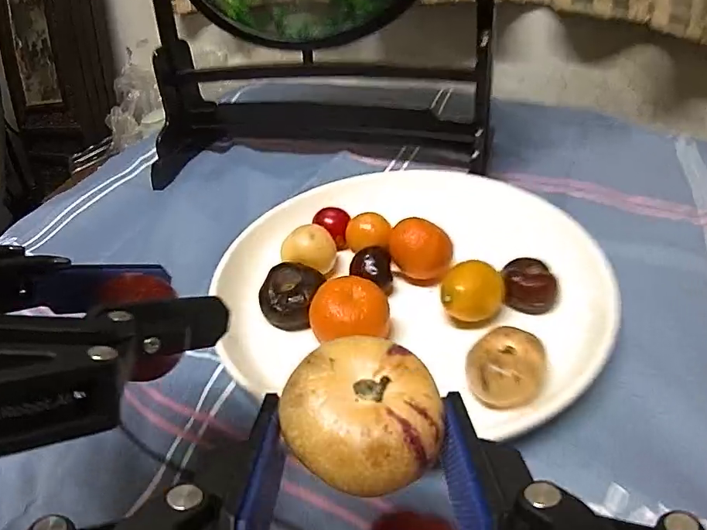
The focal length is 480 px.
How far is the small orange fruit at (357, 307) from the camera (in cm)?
27.3
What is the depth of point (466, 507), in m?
0.09
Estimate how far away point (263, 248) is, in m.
0.34
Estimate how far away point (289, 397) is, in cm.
11.1
